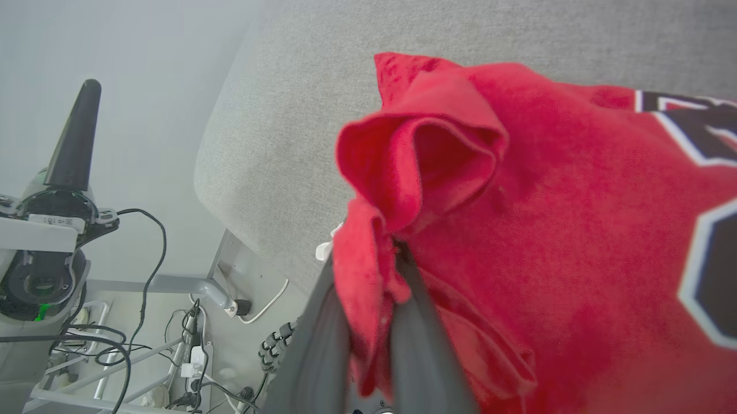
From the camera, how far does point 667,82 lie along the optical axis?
0.120 meters

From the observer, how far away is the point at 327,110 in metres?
0.279

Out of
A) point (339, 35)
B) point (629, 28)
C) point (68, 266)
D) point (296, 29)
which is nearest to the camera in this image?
point (629, 28)

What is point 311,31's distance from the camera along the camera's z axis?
35.0 cm

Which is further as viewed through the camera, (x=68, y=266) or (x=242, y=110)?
(x=242, y=110)

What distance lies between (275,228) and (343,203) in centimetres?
10.3

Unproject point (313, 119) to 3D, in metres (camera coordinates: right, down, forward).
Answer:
(-0.055, -0.087, 0.291)

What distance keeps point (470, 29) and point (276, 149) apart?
22.8 centimetres

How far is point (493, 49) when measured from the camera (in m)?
0.181

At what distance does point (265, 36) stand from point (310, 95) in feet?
0.800

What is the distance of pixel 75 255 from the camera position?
213mm

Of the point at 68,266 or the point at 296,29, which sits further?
the point at 296,29

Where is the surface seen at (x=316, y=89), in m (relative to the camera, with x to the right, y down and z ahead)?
(-0.053, -0.122, 0.300)

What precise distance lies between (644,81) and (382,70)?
5.50 inches

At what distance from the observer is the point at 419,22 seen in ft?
0.753

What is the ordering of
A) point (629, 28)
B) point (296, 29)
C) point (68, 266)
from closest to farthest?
point (629, 28) → point (68, 266) → point (296, 29)

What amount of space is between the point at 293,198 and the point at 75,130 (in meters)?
0.173

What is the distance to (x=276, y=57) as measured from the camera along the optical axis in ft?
1.290

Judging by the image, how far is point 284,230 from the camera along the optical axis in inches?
11.48

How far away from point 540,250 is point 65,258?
0.324 meters

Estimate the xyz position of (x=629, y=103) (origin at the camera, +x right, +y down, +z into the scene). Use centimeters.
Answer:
(12.3, -4.7, 12.6)

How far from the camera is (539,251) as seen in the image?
0.136 metres

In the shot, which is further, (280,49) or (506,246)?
(280,49)
